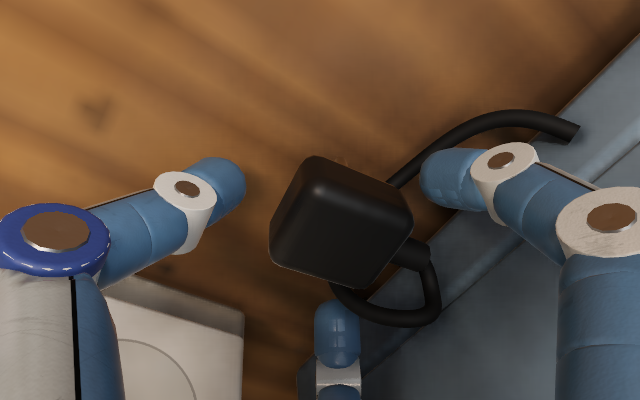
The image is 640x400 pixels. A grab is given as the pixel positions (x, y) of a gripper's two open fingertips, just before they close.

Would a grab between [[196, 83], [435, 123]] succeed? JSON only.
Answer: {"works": false, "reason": "slips"}

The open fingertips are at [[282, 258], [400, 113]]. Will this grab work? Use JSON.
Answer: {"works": true}

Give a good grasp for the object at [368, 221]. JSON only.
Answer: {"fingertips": [[219, 178], [419, 214]]}

